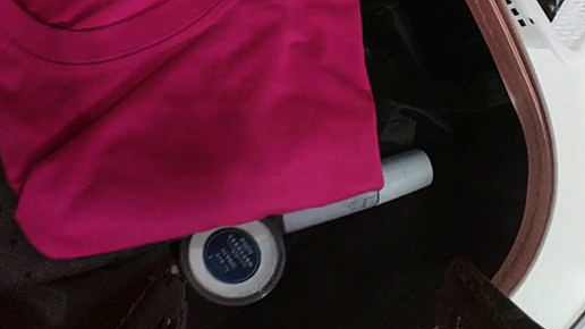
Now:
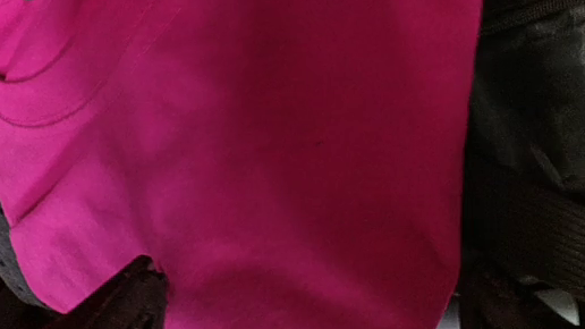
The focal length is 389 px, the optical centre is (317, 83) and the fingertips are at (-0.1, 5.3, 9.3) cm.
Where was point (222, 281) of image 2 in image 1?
[279, 104]
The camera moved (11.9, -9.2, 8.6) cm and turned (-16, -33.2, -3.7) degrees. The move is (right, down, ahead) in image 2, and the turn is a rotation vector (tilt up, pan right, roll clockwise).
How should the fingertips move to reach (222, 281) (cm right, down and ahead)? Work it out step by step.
Same point in image 1: (279, 104)
Lens distortion: significant, but it mostly cancels in the depth
With the camera's turn undone = (279, 104) rotated by (16, 33.2, 3.7) degrees = (527, -8)
Shift in x = 527 − 222 = 305 px
Pixels from centre = 527 − 317 = 210 px
Depth = (focal length × move right − pixels from centre × move ahead) / shift = (389 × 11.9 − 210 × 8.6) / 305 = (4629.1 − 1806) / 305 = 2823.1 / 305 = 9.3 cm
Right of the camera ≈ -2.5 cm
Down from the camera ≈ 5.3 cm
From the fingertips = (right, down, depth) − fingertips = (-2.5, 5.3, 9.3) − (-0.1, 5.3, 9.3) = (-2.4, 0.0, 0.0) cm
Between the fingers? maybe
